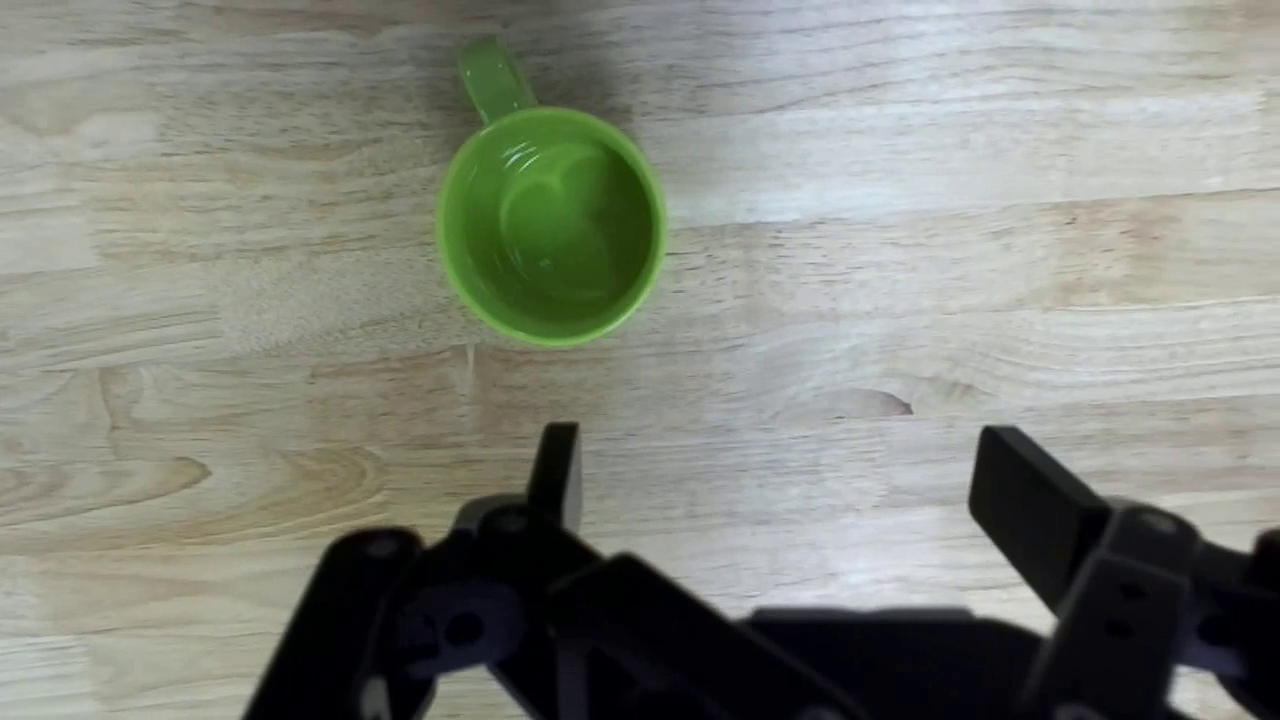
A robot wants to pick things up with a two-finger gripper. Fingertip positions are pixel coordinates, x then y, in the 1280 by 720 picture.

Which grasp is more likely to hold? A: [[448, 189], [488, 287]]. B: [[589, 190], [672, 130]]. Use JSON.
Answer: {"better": "B", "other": "finger_hits_object"}

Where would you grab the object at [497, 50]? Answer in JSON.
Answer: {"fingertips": [[419, 180], [527, 189]]}

